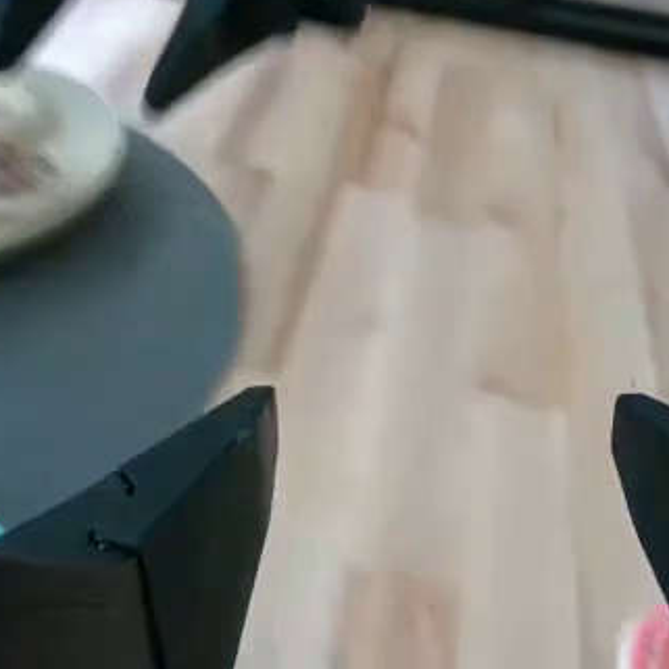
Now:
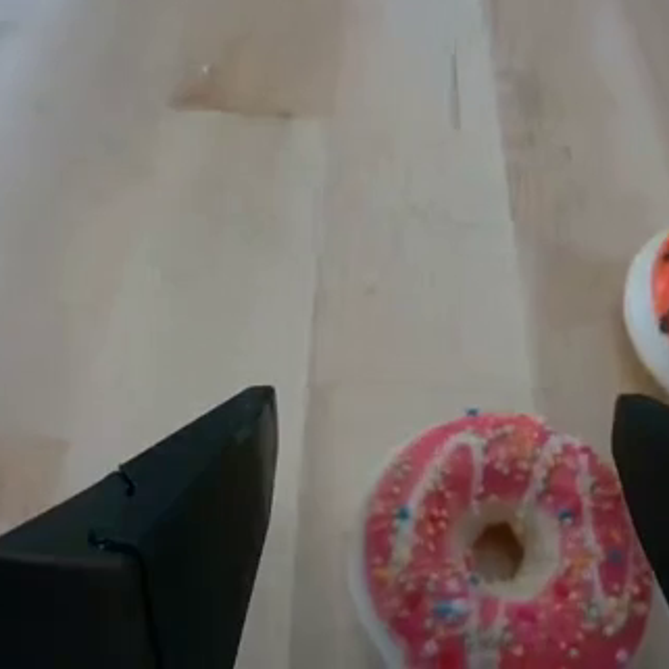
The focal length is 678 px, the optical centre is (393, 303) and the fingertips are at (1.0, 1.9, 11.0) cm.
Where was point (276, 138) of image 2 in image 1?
[539, 423]
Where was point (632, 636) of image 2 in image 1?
out of view
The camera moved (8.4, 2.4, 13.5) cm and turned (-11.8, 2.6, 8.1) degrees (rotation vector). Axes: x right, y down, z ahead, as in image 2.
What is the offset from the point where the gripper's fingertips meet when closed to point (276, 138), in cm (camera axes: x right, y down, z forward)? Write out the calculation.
In image 1: (539, 423)
Lens distortion: small
Without the rotation = (539, 423) rotated by (11.8, -2.6, -8.1) degrees = (511, 263)
Disparity in x = 511 - 276 = 235 px
Pixels from centre = 511 - 393 = 118 px
Depth = (focal length × move right - pixels from centre × move ahead) / disparity = (678 × 8.4 - 118 × 13.5) / 235 = (5695.2 - 1593) / 235 = 4102.2 / 235 = 17.5 cm
Right of the camera = (x - centre x) × depth / focal length = (276 - 393) × 17.5 / 678 = -3.0 cm
Down from the camera = (y - centre y) × depth / focal length = (138 - 303) × 17.5 / 678 = -4.3 cm
From the fingertips = (right, down, depth) - fingertips = (-3.0, -4.3, 17.5) - (1.0, 1.9, 11.0) = (-4.0, -6.2, 6.5) cm
Would closing now pinch that exact spot? no
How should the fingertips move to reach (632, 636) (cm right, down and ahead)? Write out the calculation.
In image 1: out of view, so can't triangulate
Depth by eye ≈ 9.8 cm
Right of the camera = (x - centre x) × depth / focal length = (632 - 393) × 9.8 / 678 = 3.5 cm
Down from the camera = (y - centre y) × depth / focal length = (636 - 303) × 9.8 / 678 = 4.8 cm
From the fingertips = (right, down, depth) - fingertips = (3.5, 4.8, 9.8) - (1.0, 1.9, 11.0) = (2.5, 2.9, -1.2) cm
Would closing now pinch that exact spot? no
